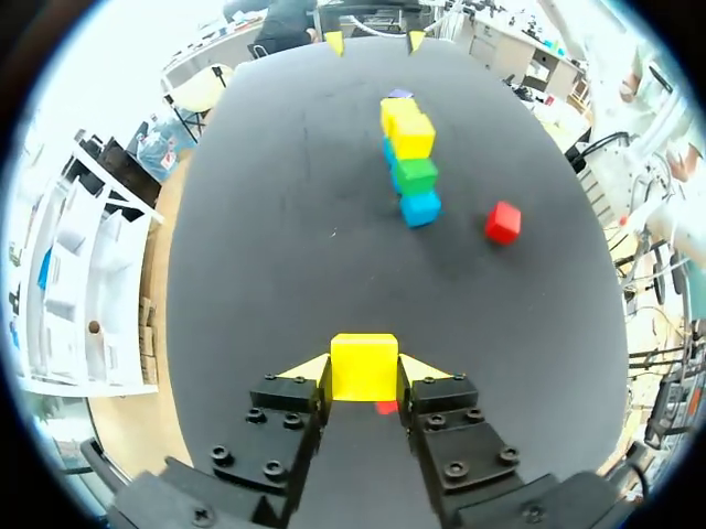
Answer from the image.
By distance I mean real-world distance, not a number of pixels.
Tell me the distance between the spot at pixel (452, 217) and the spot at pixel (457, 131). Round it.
About 16 centimetres

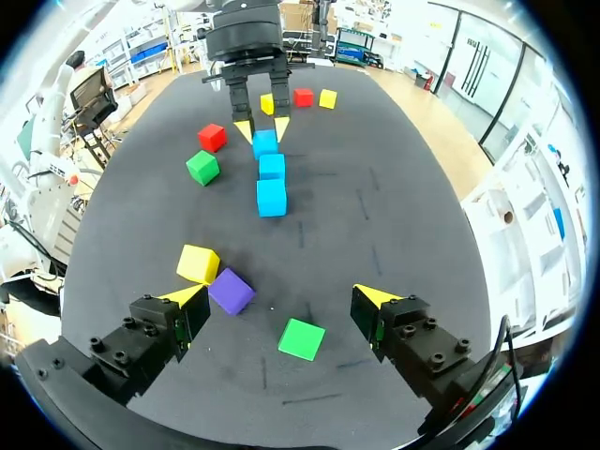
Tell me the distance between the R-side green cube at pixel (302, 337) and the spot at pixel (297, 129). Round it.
About 30 centimetres

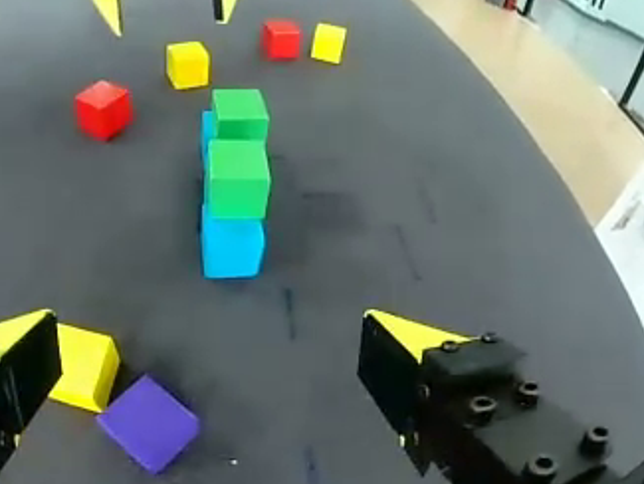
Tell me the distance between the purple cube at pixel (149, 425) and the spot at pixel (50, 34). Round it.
About 43 centimetres

